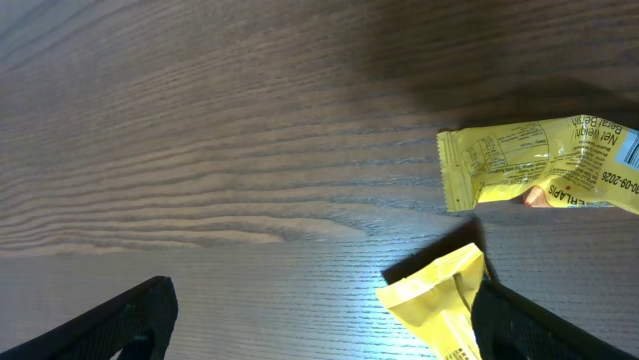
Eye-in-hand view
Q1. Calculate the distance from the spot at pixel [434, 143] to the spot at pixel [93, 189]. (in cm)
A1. 29.7 cm

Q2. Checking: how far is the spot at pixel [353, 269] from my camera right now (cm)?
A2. 21.3 cm

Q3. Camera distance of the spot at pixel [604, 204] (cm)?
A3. 14.0 cm

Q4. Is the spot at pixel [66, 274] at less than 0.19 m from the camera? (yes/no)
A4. no

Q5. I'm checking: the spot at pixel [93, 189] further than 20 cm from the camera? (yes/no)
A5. yes

